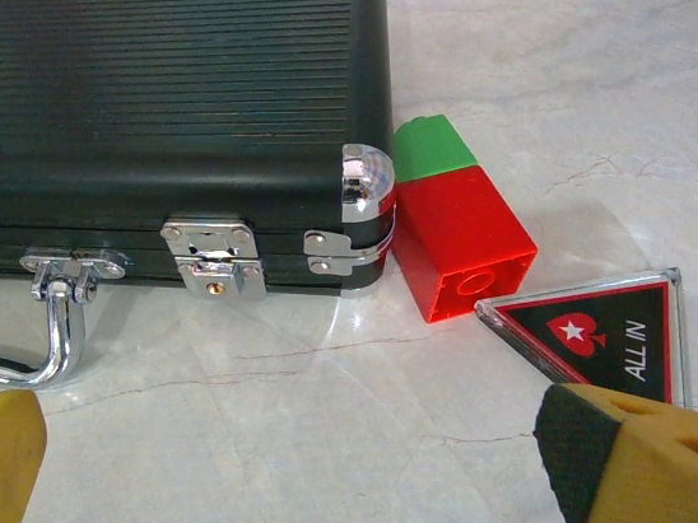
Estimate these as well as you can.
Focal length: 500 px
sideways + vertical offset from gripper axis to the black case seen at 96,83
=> Left 6.4 centimetres and up 4.3 centimetres.
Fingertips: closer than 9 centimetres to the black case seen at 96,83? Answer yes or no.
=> No.
